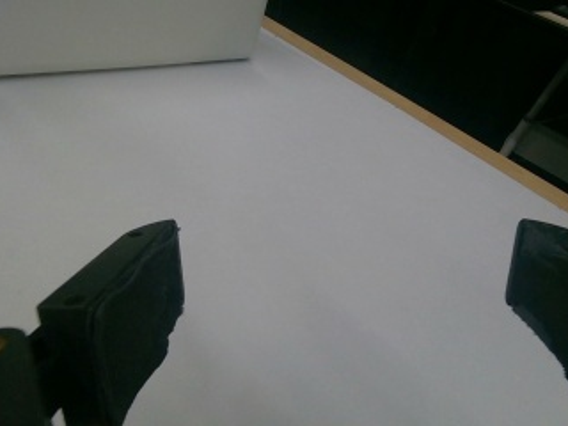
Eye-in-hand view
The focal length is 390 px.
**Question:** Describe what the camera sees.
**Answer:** Two dark gripper fingers are held apart over a mostly empty white surface with a tan edge. A plain white or pale grey object with a straight bottom edge stands at the top left. Beyond the edge, the area at the top right is very dark.

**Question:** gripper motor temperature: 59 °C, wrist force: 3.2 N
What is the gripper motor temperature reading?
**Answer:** The gripper motor temperature reads 59 °C.

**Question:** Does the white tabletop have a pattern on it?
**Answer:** No, the tabletop looks plain, with no printed pattern.

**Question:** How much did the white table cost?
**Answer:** Can't tell from the photo.

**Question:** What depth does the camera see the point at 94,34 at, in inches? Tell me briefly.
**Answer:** Close to 12.0 inches.

